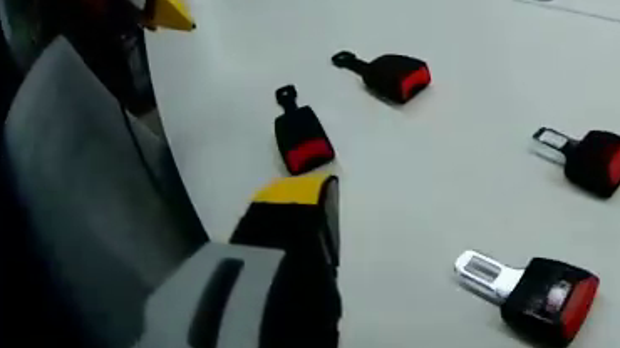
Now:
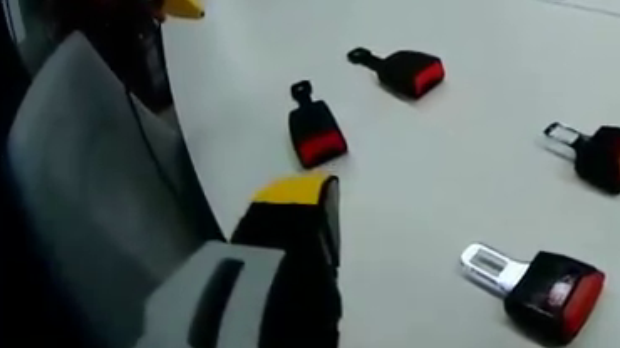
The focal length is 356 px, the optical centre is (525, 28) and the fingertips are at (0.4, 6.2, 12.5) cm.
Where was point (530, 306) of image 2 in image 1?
[528, 312]
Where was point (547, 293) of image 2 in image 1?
[544, 298]
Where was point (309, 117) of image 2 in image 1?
[295, 123]
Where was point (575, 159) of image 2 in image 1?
[564, 163]
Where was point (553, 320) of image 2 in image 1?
[552, 325]
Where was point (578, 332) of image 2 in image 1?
[575, 336]
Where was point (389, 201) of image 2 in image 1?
[380, 206]
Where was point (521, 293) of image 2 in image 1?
[518, 299]
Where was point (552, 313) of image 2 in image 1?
[550, 319]
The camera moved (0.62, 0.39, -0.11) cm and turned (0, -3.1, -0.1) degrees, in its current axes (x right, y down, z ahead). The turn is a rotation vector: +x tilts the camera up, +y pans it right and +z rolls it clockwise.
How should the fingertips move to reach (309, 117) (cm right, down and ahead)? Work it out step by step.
Same point in image 1: (295, 123)
Lens distortion: too large to triangulate
Depth ≈ 28.2 cm
Right of the camera ≈ -20.3 cm
Down from the camera ≈ 8.4 cm
From the fingertips = (right, down, depth) - fingertips = (-20.3, 8.4, 28.2) - (0.4, 6.2, 12.5) = (-20.7, 2.2, 15.7) cm
Between the fingers? no
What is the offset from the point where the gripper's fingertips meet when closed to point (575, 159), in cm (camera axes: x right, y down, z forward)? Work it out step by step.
Same point in image 1: (564, 163)
Lens distortion: small
With the camera's turn undone = (564, 163) rotated by (0, 3.1, 0.1) degrees = (583, 164)
Shift in x = 583 - 575 = 8 px, too small to triangulate
Depth ≈ 26.9 cm
Right of the camera ≈ 4.0 cm
Down from the camera ≈ 10.5 cm
From the fingertips = (right, down, depth) - fingertips = (4.0, 10.5, 26.9) - (0.4, 6.2, 12.5) = (3.6, 4.3, 14.4) cm
Between the fingers? no
